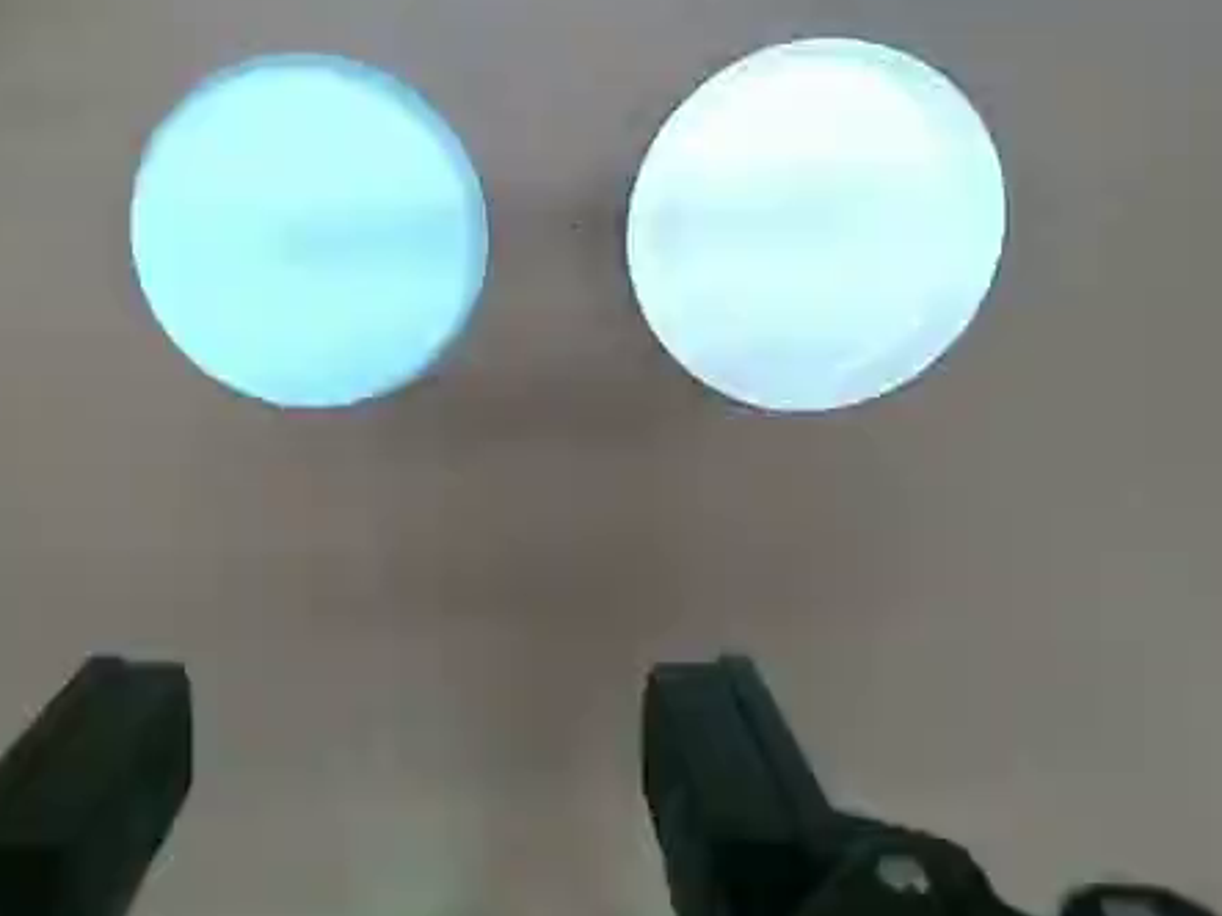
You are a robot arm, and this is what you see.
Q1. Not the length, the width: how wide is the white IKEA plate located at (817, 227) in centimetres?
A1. 18.2

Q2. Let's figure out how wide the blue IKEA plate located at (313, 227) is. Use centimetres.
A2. 17.4

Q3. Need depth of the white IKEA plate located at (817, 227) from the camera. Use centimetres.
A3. 52.2

